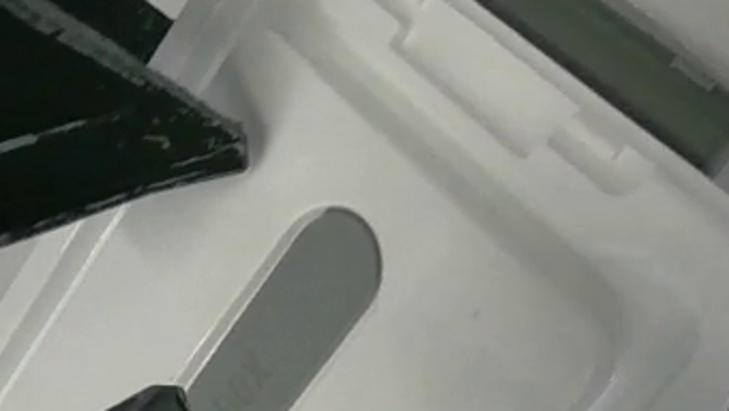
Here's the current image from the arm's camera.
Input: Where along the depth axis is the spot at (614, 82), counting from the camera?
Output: 24.5 centimeters
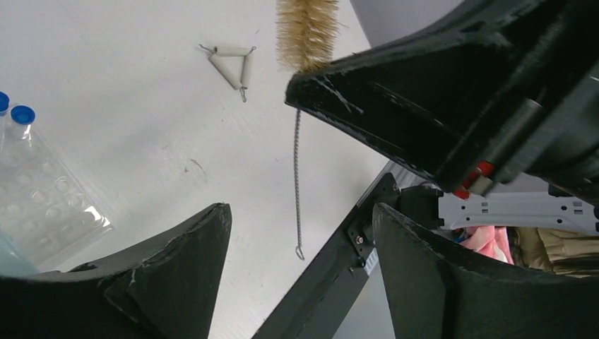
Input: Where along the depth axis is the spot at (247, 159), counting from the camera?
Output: 43.4 centimeters
